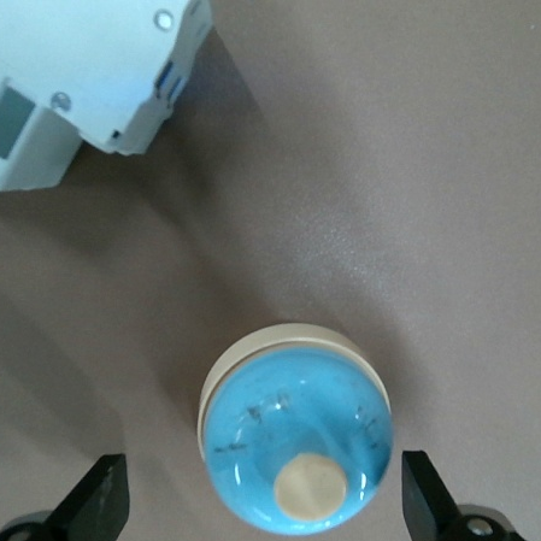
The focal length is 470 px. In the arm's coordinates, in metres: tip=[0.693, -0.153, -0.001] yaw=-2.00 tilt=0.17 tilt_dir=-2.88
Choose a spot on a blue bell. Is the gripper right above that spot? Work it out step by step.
Blue bell: at (295, 444)
Spot straight below the gripper: (264, 460)
Error right in the image: about 0.007 m
Error up in the image: about 0.028 m
Image right, in the arm's axes = (cos(yaw), sin(yaw)) = (cos(-2.00), sin(-2.00)) = (-0.416, -0.909)
Image up, in the arm's axes = (-sin(yaw), cos(yaw)) = (0.909, -0.416)
Move = error right * image right + error up * image up = 0.007 * (-0.416, -0.909) + 0.028 * (0.909, -0.416) = (0.023, -0.018) m
New position = tip + move = (0.693, -0.153) + (0.023, -0.018) = (0.716, -0.171) m
Length of the move = sqrt(0.023^2 + (-0.018)^2) = 0.029 m
Lined up (within 0.02 m)? 0.029 >= 0.02, so no
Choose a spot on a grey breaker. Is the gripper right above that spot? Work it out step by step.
Grey breaker: at (40, 84)
Spot straight below the gripper: (264, 460)
Error right in the image: about -0.046 m
Error up in the image: about 0.117 m
Image right, in the arm's axes = (cos(yaw), sin(yaw)) = (cos(-2.00), sin(-2.00)) = (-0.416, -0.909)
Image up, in the arm's axes = (-sin(yaw), cos(yaw)) = (0.909, -0.416)
Move = error right * image right + error up * image up = -0.046 * (-0.416, -0.909) + 0.117 * (0.909, -0.416) = (0.125, -0.007) m
New position = tip + move = (0.693, -0.153) + (0.125, -0.007) = (0.818, -0.160) m
Length of the move = sqrt(0.125^2 + (-0.007)^2) = 0.125 m
Lined up (within 0.02 m)? 0.125 >= 0.02, so no
